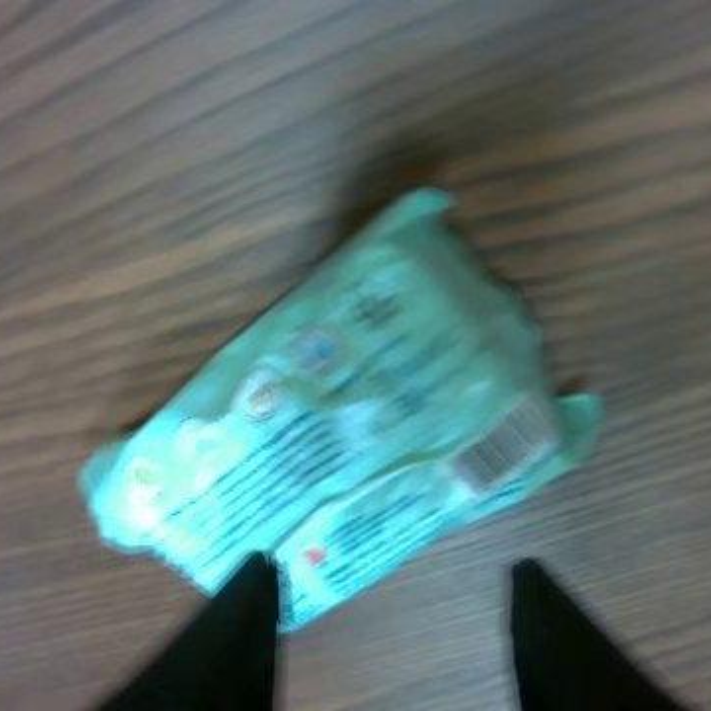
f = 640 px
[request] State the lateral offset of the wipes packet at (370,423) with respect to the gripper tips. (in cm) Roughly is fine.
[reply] left: 1 centimetre
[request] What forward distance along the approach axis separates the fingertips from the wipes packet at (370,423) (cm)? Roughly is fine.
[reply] about 5 centimetres
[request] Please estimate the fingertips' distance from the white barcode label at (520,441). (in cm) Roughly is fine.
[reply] about 6 centimetres
